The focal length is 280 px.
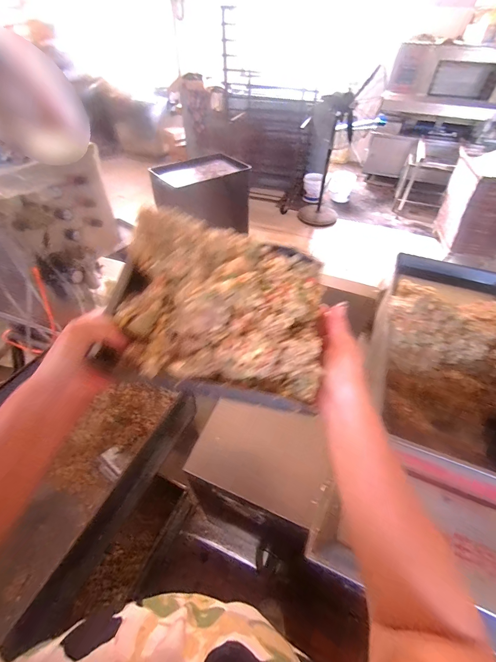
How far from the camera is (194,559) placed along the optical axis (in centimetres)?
107.4

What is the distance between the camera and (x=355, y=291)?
0.622 metres

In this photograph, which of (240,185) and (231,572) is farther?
(240,185)

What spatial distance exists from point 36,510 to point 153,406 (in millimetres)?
372

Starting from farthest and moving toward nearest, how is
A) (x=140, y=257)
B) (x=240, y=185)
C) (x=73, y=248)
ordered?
(x=240, y=185), (x=73, y=248), (x=140, y=257)

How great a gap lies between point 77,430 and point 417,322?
90.8 cm

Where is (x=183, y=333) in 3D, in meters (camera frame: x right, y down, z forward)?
(-0.071, 0.003, 0.313)

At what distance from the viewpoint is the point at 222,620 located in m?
0.285

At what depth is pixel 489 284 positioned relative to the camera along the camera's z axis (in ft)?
2.018

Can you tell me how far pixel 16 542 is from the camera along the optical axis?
0.699m

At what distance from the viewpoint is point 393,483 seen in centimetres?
27.5

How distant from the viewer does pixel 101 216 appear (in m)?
1.170

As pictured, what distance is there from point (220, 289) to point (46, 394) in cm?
20.7

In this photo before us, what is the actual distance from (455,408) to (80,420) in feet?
3.005

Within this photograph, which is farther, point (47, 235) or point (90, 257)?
point (90, 257)

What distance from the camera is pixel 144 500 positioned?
30.52 inches

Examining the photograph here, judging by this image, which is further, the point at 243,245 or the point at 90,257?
the point at 90,257

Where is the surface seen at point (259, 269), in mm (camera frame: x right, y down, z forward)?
(14, -74, 344)

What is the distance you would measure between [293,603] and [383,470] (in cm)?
101.5

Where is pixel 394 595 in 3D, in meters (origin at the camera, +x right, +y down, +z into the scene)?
(0.134, 0.241, 0.260)

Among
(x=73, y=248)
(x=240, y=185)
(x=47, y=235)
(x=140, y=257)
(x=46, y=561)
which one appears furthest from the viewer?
(x=240, y=185)

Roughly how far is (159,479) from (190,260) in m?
0.711

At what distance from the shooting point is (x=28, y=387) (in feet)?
0.952
